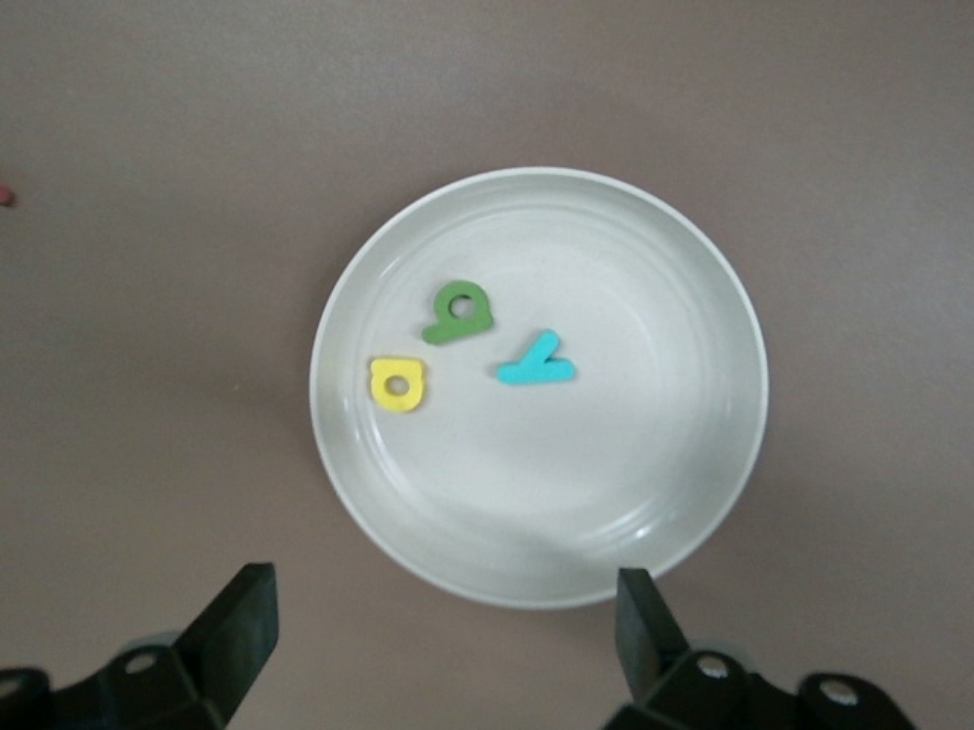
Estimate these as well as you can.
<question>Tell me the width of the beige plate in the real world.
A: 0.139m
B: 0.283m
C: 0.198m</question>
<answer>C</answer>
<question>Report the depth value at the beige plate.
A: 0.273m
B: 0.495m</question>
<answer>A</answer>
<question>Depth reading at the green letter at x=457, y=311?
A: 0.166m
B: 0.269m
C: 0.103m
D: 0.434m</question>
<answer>B</answer>
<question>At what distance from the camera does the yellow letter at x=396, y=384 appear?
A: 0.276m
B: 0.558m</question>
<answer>A</answer>
